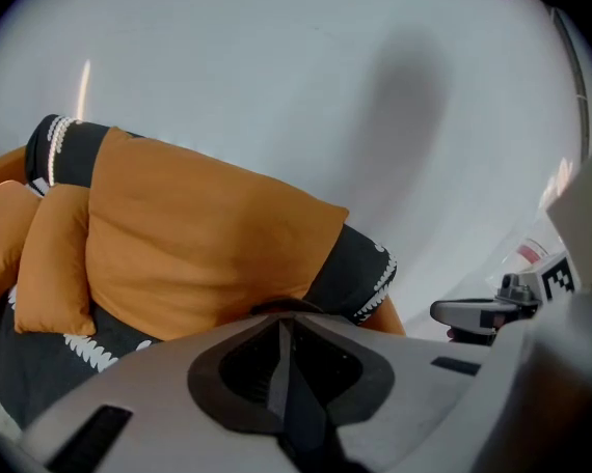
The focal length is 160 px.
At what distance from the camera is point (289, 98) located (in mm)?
264

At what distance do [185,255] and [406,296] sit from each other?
830 mm

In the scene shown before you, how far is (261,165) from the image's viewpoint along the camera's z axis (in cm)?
34.1

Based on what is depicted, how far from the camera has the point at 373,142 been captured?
316mm

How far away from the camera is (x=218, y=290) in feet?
0.77

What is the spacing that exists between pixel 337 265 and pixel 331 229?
0.471 feet

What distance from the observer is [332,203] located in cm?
39.9

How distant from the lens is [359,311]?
0.46 metres

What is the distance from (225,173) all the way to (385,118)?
0.36 metres

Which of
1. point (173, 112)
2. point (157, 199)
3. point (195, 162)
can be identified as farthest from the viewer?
point (173, 112)

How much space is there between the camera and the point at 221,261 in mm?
228

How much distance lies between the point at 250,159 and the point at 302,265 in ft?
0.86

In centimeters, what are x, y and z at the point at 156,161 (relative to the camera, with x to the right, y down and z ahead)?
(-23.1, -12.8, 19.3)

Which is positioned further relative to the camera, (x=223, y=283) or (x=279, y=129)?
(x=279, y=129)

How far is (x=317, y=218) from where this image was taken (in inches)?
11.37

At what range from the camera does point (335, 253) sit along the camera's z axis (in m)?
0.40

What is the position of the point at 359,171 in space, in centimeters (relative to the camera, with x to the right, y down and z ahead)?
(15.6, -15.8, 35.4)

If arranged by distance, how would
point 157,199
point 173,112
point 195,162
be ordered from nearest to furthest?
point 157,199 → point 195,162 → point 173,112

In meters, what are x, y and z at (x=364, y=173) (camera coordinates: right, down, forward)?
(0.168, -0.155, 0.357)

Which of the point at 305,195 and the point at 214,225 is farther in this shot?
the point at 305,195

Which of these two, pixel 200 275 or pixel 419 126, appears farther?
pixel 419 126

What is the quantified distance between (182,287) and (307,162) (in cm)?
35.7

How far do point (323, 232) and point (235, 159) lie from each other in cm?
26.2
